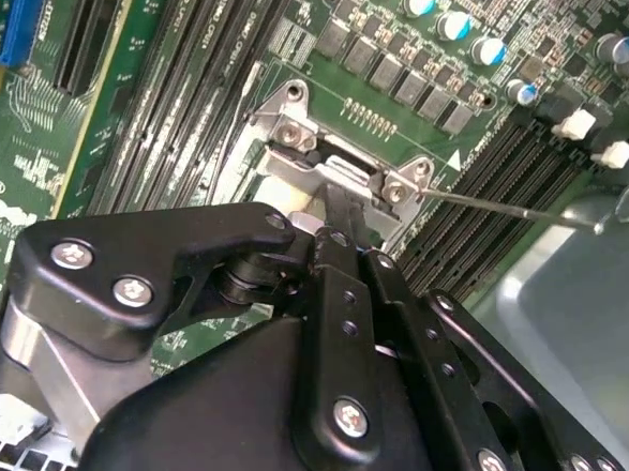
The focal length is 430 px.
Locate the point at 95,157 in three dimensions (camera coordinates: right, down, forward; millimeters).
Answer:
(-75, -27, 142)

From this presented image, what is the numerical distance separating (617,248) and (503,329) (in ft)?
0.177

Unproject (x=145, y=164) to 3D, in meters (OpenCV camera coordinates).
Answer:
(-0.064, -0.027, 0.159)

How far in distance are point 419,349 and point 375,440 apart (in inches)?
1.18

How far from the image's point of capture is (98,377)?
6.4 centimetres

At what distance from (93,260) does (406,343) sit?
6.4cm

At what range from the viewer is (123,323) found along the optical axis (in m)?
0.064

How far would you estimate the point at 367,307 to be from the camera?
0.094 metres

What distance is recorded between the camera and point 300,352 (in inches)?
3.12

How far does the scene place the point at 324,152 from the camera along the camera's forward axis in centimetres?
16.0

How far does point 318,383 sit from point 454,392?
0.095 ft

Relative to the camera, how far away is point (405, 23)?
14.2 cm

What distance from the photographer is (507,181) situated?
16.8 centimetres

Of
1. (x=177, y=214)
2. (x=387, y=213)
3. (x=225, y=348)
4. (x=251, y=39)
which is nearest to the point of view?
(x=225, y=348)

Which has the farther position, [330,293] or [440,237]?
[440,237]

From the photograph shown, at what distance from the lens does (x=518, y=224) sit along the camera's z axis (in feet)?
0.589

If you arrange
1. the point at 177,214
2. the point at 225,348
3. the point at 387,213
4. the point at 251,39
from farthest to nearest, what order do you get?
the point at 387,213, the point at 251,39, the point at 177,214, the point at 225,348

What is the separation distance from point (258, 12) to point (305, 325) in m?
0.106

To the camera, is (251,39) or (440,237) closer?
(251,39)

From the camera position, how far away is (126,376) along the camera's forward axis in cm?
6.7

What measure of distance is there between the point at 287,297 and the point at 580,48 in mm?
134

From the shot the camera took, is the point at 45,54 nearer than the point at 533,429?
No

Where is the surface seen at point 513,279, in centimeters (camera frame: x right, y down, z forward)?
(8.9, 2.0, 19.1)
